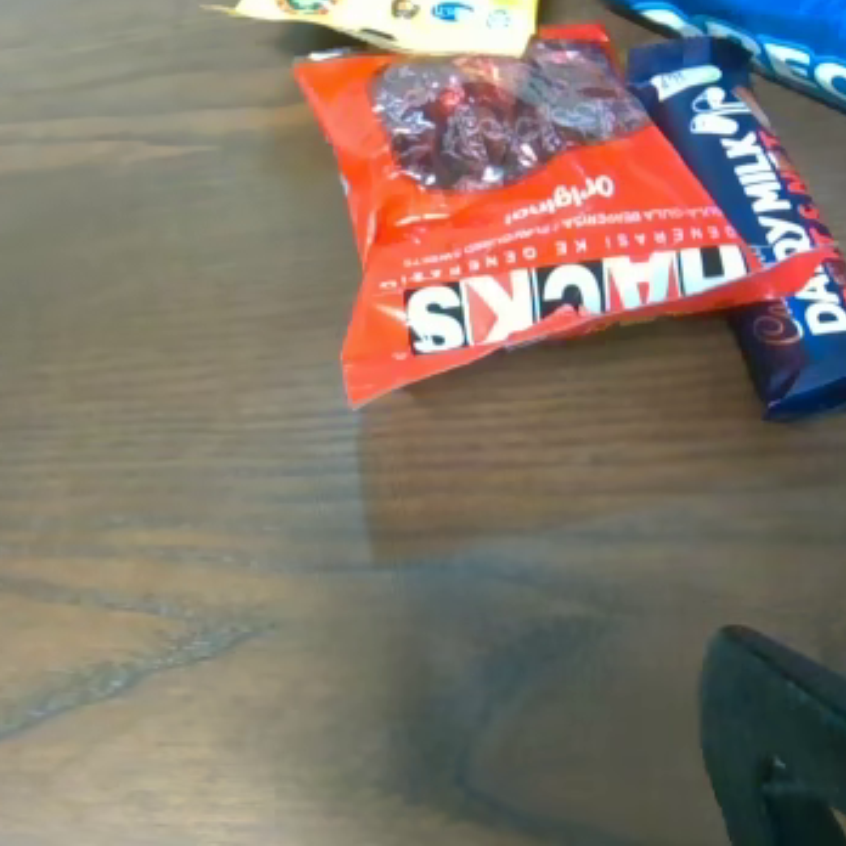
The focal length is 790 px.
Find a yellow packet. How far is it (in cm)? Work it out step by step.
Pixel: (419, 10)
Edge pixels: (232, 13), (536, 13)
Apparent span = 536 - 232 = 304 px
Actual span ≈ 10.9 cm
Depth = focal length × actual span / apparent span = 790 × 10.9 / 304 = 28.3 cm
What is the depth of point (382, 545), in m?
0.202
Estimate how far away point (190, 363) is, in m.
0.244
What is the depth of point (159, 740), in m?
0.187
